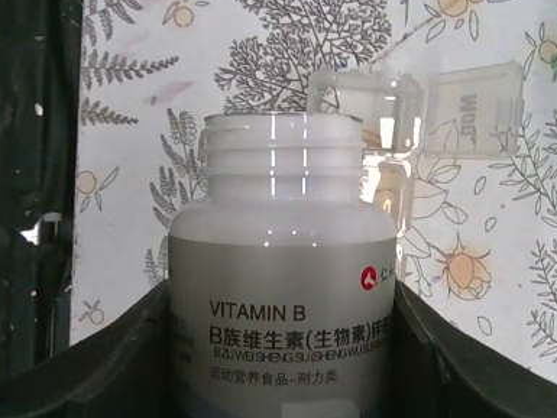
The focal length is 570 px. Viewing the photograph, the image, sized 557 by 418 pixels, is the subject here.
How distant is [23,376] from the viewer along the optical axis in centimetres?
8.5

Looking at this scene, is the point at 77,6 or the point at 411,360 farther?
the point at 77,6

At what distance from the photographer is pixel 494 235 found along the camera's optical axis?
0.22 m

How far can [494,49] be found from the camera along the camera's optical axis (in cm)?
21.5

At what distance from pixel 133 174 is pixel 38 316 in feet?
0.23

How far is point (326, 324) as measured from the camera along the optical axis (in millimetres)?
105

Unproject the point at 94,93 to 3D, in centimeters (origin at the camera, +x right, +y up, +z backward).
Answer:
(-7.0, 4.4, -21.8)

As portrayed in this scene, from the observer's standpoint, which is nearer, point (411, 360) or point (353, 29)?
point (411, 360)

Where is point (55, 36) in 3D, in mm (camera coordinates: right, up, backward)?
(-86, 66, -221)

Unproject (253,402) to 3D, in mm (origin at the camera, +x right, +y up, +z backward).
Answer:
(-5, -36, -105)

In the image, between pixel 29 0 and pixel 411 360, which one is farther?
pixel 29 0

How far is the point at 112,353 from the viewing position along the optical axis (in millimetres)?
94

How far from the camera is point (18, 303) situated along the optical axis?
8.84 inches

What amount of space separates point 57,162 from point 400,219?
0.441 feet

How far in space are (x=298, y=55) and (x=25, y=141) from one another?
111 mm

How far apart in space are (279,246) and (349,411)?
0.04 m

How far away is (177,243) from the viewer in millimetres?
115

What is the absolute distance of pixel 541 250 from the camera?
217mm

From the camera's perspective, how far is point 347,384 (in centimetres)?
10.8

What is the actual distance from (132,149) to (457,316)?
0.14 meters

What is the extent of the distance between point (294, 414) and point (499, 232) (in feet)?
0.47
